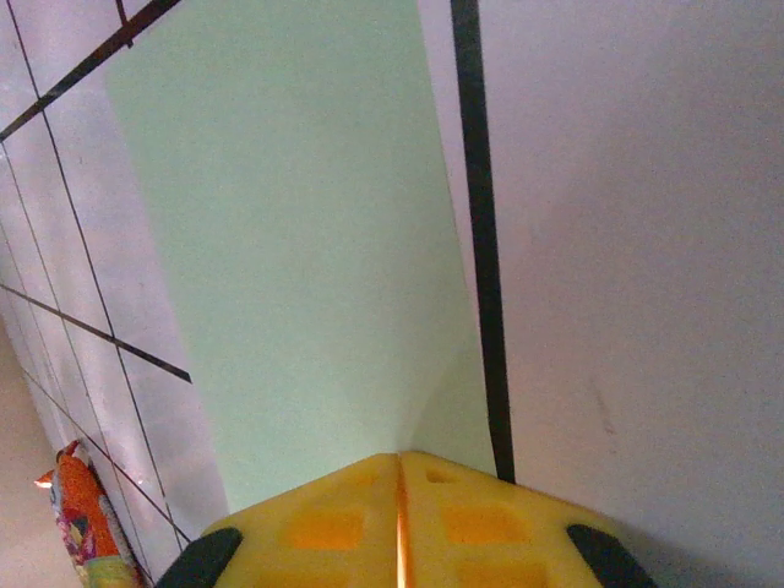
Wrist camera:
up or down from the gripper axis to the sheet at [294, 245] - up
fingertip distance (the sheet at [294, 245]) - 5 cm
